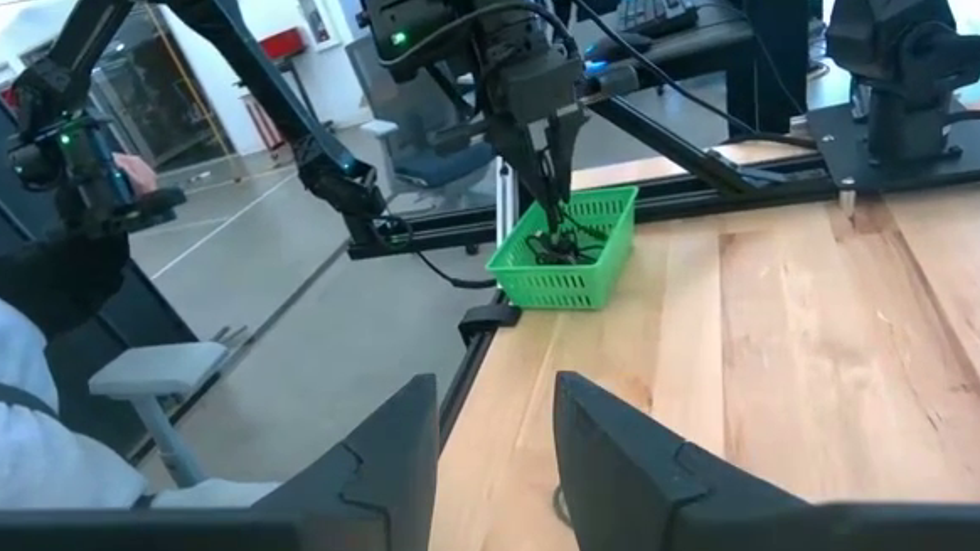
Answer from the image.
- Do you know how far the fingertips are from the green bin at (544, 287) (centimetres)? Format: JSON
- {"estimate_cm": 40.7}
